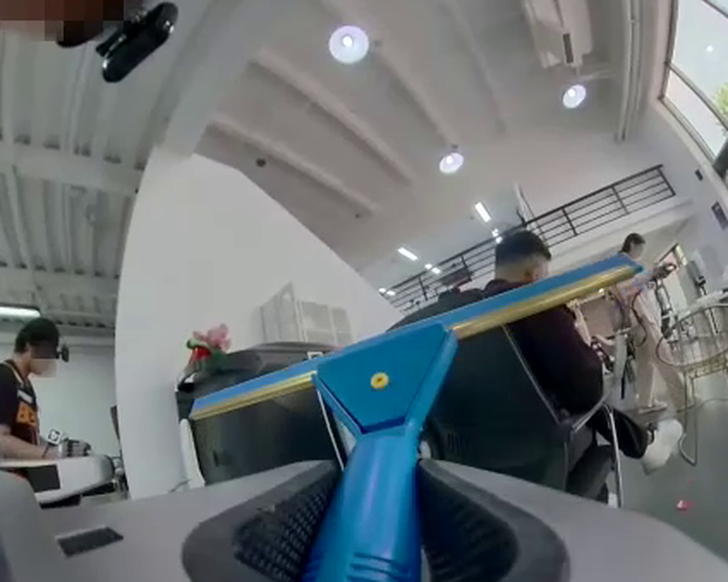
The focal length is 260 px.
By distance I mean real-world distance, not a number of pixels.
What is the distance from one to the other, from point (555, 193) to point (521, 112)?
2.05 metres

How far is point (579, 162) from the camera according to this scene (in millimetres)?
4495

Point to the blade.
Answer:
(421, 321)

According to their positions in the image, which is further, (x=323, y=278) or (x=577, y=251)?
(x=577, y=251)

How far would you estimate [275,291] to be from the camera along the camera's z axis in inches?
105.76

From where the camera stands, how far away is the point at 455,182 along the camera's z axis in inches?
240.57

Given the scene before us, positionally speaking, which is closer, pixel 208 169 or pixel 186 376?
pixel 186 376

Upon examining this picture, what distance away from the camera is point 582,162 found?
14.572 feet

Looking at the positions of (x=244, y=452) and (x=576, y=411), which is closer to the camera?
(x=576, y=411)

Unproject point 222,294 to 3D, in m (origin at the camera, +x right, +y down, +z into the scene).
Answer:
(-1.234, 0.004, 2.135)

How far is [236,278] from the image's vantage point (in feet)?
7.63

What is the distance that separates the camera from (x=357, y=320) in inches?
139.59

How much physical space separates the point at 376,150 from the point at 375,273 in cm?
324.5

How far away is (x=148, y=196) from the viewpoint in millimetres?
1153

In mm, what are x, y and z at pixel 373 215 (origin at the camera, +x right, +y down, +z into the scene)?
(258, -2150, 7362)

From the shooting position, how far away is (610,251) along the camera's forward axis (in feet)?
13.51

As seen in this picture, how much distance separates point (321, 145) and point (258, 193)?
3.15 m

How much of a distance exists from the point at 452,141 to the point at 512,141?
1.44m
